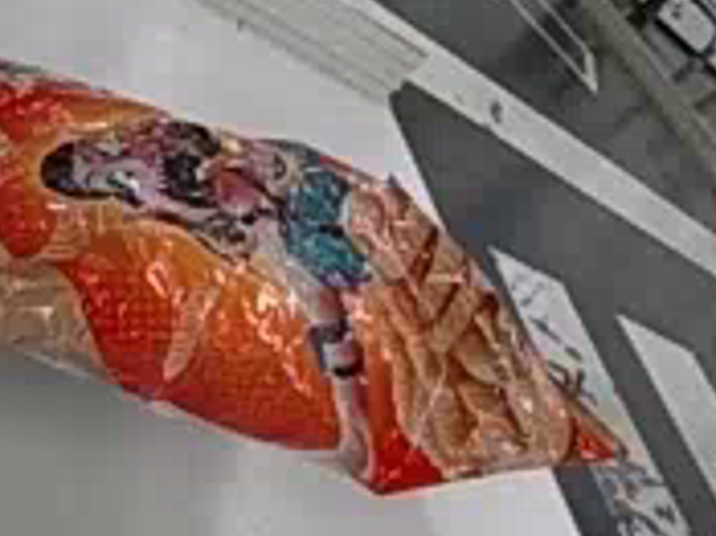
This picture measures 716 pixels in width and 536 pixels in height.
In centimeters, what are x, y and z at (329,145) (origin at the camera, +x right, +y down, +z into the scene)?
(-1.9, -7.3, 53.4)

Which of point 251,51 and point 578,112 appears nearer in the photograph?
point 251,51

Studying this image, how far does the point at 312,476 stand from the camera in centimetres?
33.1

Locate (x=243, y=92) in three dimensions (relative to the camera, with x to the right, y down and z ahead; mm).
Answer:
(-65, -99, 497)

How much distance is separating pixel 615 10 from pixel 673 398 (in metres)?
5.962

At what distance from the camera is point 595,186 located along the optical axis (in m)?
4.302

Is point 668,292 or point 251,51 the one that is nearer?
point 251,51

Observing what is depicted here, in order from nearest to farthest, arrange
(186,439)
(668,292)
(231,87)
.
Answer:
(186,439) < (231,87) < (668,292)

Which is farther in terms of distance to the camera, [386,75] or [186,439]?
[386,75]

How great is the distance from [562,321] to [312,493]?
265.7cm

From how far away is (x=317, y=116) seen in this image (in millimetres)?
551

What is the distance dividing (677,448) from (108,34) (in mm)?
2787

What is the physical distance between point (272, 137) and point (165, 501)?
25.8 centimetres

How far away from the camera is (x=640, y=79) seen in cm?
753.5

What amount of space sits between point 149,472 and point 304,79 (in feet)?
1.156

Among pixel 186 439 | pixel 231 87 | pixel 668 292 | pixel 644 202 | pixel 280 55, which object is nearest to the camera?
pixel 186 439

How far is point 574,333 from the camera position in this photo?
2.893m

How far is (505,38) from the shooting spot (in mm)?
5006

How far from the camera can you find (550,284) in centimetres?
304.3

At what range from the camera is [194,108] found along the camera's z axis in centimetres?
44.6

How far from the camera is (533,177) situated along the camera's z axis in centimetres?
368.6

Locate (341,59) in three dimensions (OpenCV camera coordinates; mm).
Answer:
(-13, -140, 606)

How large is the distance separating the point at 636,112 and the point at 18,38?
21.304 feet
